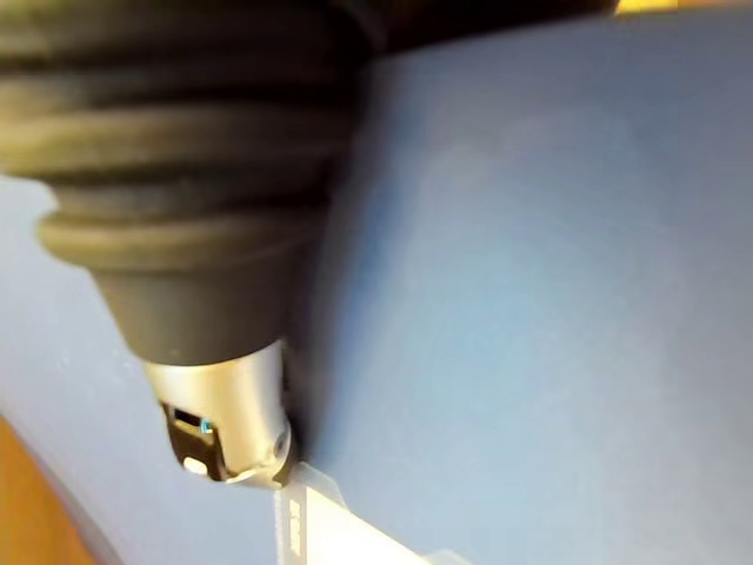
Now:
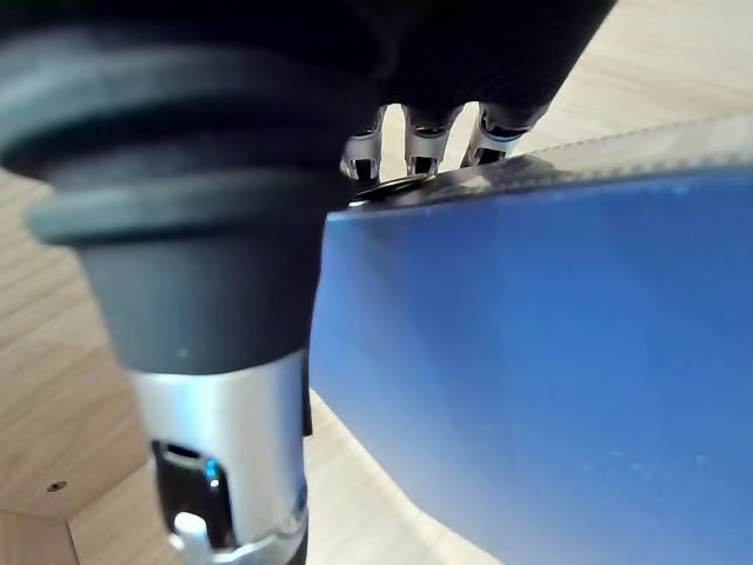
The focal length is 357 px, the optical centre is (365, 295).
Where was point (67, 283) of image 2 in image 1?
hidden
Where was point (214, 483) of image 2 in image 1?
moved
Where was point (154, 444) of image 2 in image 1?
on the gripper
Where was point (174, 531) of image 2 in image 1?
on the gripper
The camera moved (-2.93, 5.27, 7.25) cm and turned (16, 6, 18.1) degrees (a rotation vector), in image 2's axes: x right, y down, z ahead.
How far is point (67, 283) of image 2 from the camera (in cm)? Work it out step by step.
In image 1: hidden, so can't triangulate
Depth: about 24.6 cm
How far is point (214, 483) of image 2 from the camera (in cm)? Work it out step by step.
In image 1: it moved, so can't triangulate
Depth: about 6.6 cm
